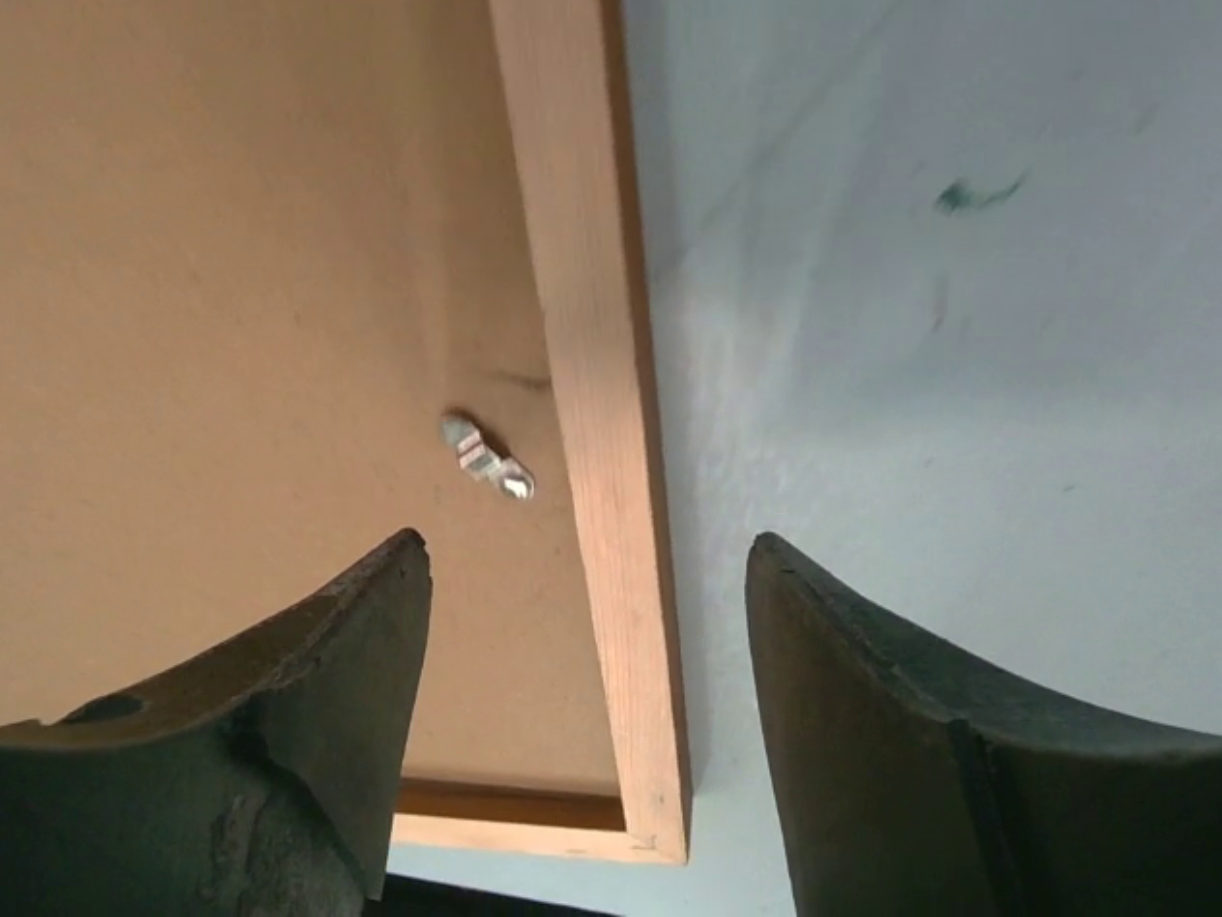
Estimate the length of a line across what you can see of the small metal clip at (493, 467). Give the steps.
Actual size ≈ 2.4 cm
Endpoints: (441, 422), (529, 498)
Size in the image = sqrt((529 - 441)^2 + (498 - 422)^2) = 116 px
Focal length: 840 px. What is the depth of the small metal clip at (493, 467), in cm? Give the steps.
Depth = focal length * actual size / size in the image = 840 * 2.4 / 116 = 17.4 cm
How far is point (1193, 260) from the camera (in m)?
0.13
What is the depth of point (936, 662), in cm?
8.9
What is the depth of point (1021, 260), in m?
0.14
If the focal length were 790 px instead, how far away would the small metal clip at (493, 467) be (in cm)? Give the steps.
Depth = focal length * actual size / size in the image = 790 * 2.4 / 116 = 16.3 cm
